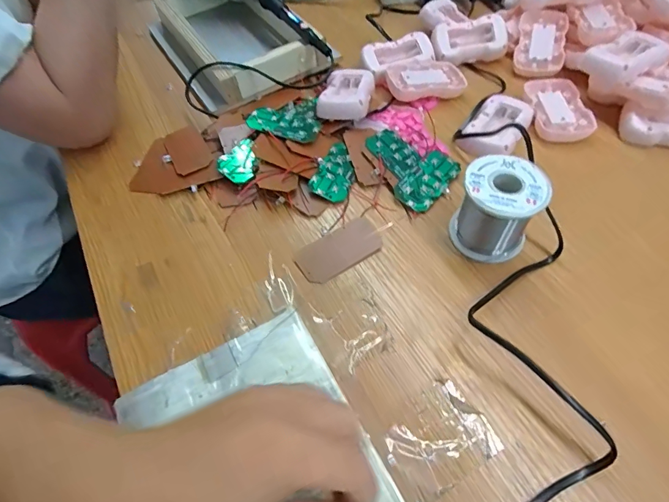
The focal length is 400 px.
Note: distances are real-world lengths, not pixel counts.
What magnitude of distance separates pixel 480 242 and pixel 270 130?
0.759 feet

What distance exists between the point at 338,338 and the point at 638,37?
450mm

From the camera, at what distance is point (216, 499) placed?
149 millimetres

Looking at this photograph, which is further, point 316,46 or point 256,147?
point 316,46

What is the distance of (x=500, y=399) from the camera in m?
0.271

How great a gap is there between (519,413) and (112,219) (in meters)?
0.391

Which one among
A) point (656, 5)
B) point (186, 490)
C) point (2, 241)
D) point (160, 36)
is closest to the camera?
point (186, 490)

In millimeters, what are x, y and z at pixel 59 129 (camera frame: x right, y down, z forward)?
(-289, -128, 420)

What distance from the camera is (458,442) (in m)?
0.257

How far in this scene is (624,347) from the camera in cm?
30.0

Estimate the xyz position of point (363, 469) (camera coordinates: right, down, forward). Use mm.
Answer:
(13, 100, 181)

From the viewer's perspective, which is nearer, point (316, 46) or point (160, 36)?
point (316, 46)

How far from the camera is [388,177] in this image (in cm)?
38.4

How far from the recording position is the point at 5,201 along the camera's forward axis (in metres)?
0.505

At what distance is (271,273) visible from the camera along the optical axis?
1.110 feet

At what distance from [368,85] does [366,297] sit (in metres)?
0.253

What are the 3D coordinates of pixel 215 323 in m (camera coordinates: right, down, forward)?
(-0.093, 0.057, 0.312)

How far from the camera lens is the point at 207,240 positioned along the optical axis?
1.169 ft

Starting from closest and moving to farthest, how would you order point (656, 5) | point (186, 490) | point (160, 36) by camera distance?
point (186, 490) < point (656, 5) < point (160, 36)

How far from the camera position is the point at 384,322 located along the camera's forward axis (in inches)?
12.10

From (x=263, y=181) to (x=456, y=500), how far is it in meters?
0.290

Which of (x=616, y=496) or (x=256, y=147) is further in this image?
(x=256, y=147)

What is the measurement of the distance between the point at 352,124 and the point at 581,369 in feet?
1.005
